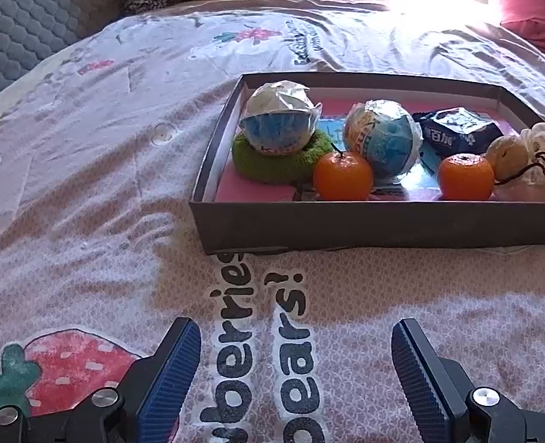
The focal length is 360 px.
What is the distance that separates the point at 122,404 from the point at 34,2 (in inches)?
40.07

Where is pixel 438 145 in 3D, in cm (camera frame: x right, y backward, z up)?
(13.7, -27.7, 6.5)

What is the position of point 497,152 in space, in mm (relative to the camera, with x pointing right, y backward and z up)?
(154, -214, 49)

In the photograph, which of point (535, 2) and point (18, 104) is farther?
point (535, 2)

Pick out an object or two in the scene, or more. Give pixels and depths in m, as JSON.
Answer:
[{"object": "box", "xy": [400, 227], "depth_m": 0.197}, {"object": "bed", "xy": [10, 209], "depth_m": 0.252}]

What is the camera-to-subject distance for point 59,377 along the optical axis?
5.67 inches

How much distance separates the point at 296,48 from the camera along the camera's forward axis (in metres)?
0.508

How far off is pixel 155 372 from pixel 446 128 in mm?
274

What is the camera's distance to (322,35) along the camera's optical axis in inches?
22.02

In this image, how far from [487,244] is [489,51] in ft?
1.685

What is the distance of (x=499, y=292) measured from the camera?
169 millimetres

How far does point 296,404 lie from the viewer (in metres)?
0.136

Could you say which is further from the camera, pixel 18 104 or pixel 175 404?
pixel 18 104

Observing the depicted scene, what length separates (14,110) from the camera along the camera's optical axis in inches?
16.82

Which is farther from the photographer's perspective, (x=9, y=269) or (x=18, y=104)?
(x=18, y=104)

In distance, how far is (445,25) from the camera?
0.638 meters

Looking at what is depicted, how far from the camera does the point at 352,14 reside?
0.697 metres

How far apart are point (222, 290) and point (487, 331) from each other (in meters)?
0.138
